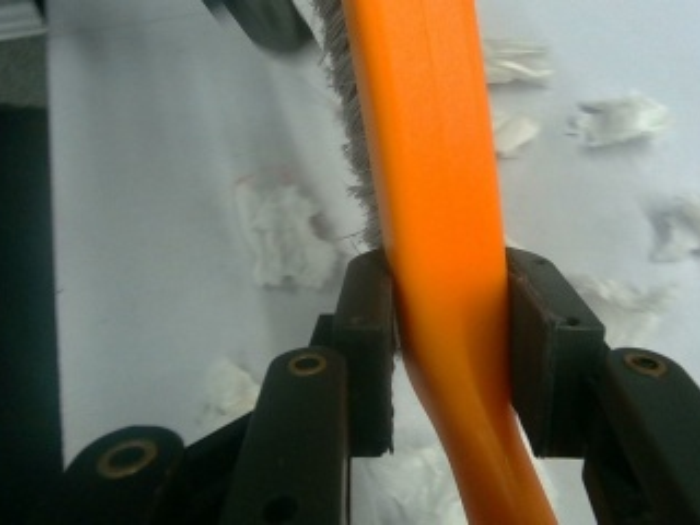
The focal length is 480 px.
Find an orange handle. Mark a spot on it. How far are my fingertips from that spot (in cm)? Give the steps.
Where the fingertips would meet: at (441, 298), depth ~ 11.2 cm
Orange handle: at (416, 49), depth ~ 8.1 cm
Ahead = object depth - fingertip depth = 8.1 - 11.2 = -3.1 cm
Right of the fingertips ~ -0.7 cm
Down from the fingertips ~ -4.5 cm
Straight-line distance = sqrt(ahead**2 + right**2 + down**2) = sqrt((-3.1)**2 + (-0.7)**2 + (-4.5)**2) = 5.5 cm
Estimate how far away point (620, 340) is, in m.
0.21
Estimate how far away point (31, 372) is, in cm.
19.4
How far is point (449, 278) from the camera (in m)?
0.09
